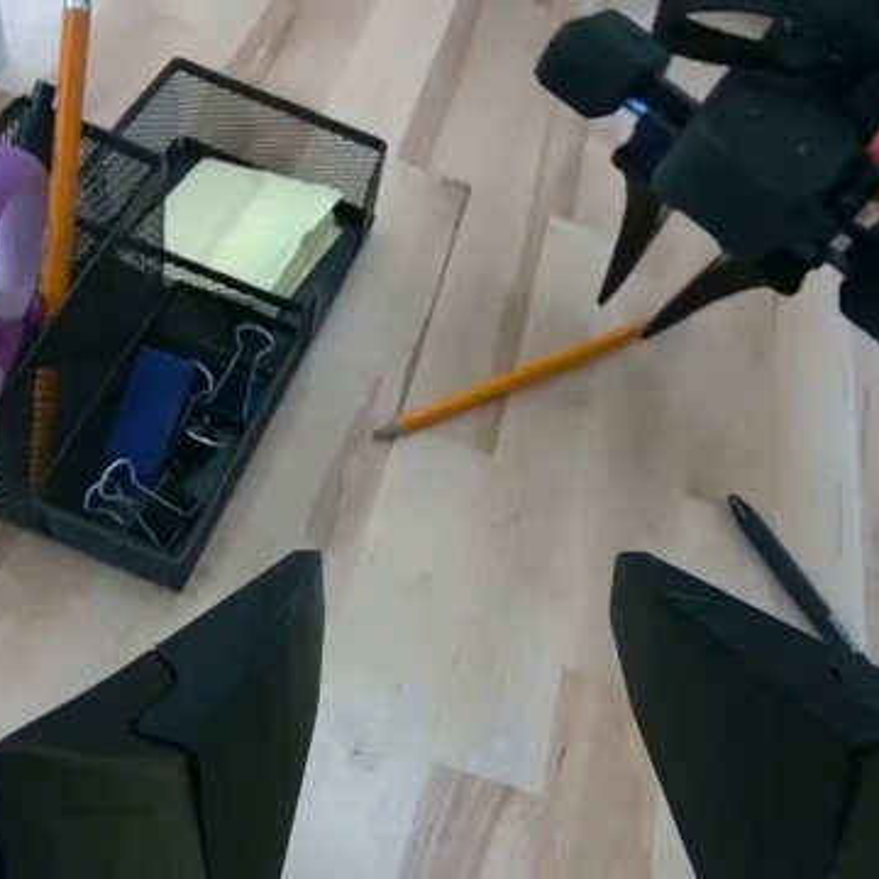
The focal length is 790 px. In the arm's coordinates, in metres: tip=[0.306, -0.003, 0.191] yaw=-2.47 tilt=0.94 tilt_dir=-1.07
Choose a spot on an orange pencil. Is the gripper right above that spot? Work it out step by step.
Orange pencil: pixel (521, 377)
Spot straight below the gripper: (301, 801)
Error right in the image ~ 0.085 m
Error up in the image ~ 0.178 m
Image right, in the arm's axes = (cos(yaw), sin(yaw)) = (cos(-2.47), sin(-2.47)) = (-0.783, -0.622)
Image up, in the arm's axes = (-sin(yaw), cos(yaw)) = (0.622, -0.783)
Move = error right * image right + error up * image up = 0.085 * (-0.783, -0.622) + 0.178 * (0.622, -0.783) = (0.044, -0.192) m
New position = tip + move = (0.306, -0.003) + (0.044, -0.192) = (0.350, -0.195) m
Length of the move = sqrt(0.044**2 + (-0.192)**2) = 0.197 m
Lined up (within 0.02 m)? 0.197 >= 0.02, so no
